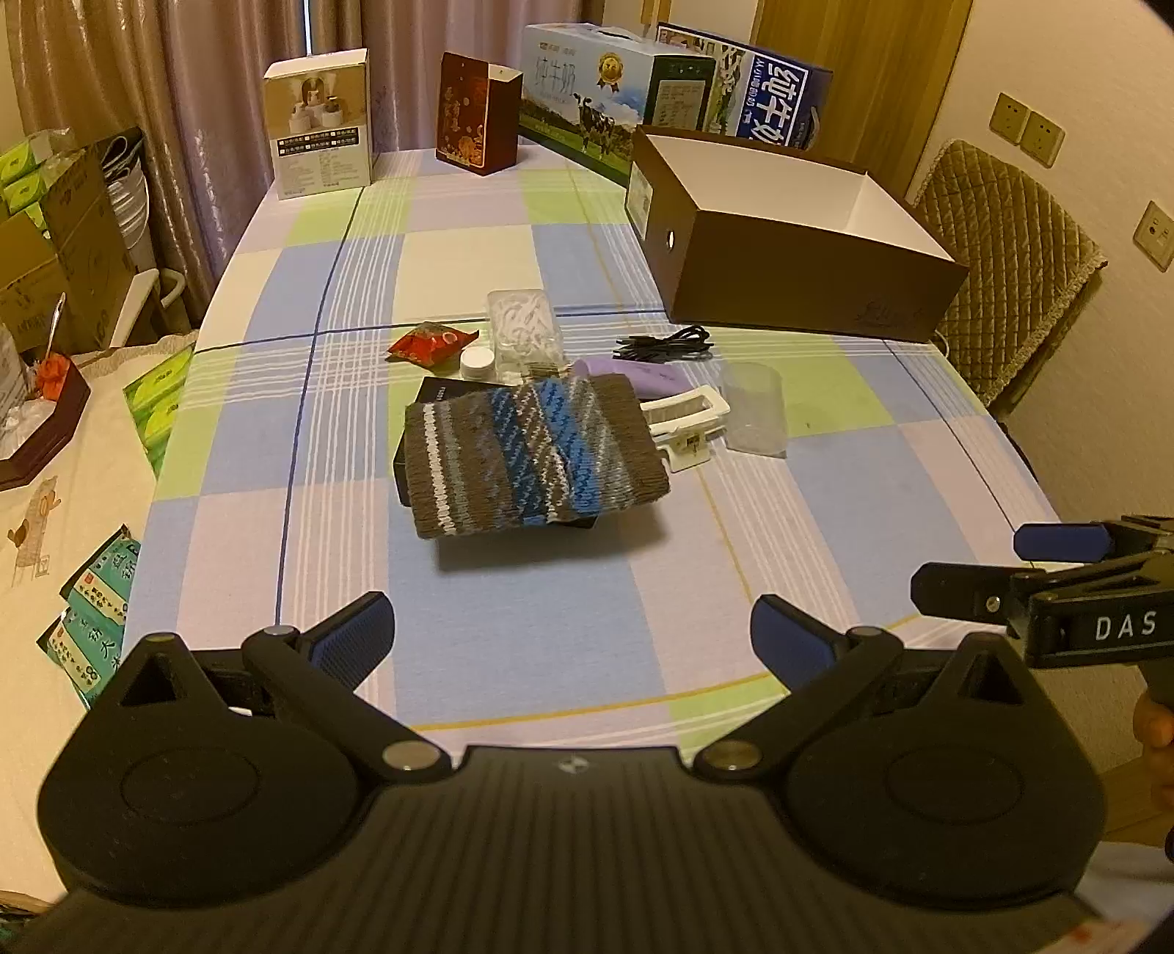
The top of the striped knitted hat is 6.9 cm above the table.
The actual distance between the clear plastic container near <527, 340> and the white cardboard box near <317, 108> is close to 45.3 cm.
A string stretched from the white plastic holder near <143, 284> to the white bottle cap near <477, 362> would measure 128.1 cm.
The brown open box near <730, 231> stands 11.8 cm high.
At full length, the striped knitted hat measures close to 14.0 cm.
